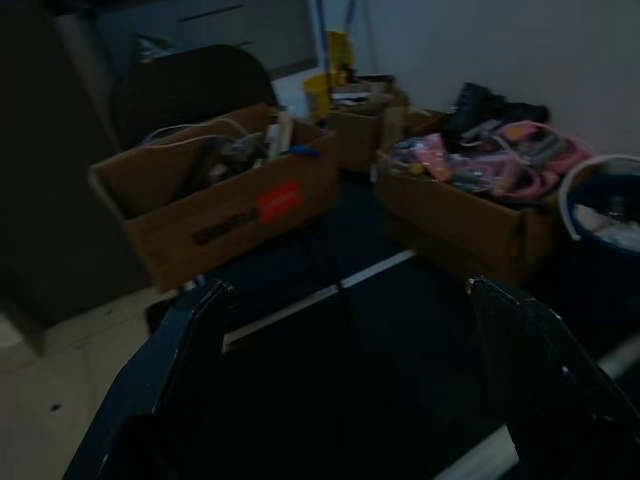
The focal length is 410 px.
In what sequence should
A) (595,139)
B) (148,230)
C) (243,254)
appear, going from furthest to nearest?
(595,139)
(243,254)
(148,230)

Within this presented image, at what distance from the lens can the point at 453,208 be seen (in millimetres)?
1080

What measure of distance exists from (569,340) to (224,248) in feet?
2.60

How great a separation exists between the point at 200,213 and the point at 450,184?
2.166 ft

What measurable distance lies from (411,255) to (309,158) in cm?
64.5

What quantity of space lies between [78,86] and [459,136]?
1.07 meters

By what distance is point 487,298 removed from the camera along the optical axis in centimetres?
10.3

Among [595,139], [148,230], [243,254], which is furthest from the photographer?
[595,139]

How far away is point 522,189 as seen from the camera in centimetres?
101.7

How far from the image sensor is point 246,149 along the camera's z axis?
0.88 meters

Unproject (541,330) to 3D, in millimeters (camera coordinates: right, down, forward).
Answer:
(43, 18, 81)

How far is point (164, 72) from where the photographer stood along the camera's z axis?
993mm

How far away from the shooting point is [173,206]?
715mm

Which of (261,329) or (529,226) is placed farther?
(261,329)

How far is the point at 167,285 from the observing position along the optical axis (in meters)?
0.79

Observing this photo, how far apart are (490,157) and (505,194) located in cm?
14.1

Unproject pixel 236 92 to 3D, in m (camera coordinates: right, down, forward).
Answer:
(-0.222, -0.371, 1.045)

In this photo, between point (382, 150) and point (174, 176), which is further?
point (382, 150)

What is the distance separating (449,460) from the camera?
2.767 ft

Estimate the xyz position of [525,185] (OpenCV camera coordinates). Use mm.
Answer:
(507, -133, 1031)

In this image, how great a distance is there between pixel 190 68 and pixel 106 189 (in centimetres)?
36.1

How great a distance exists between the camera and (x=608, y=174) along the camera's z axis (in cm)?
102.0

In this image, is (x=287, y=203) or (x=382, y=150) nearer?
(x=287, y=203)
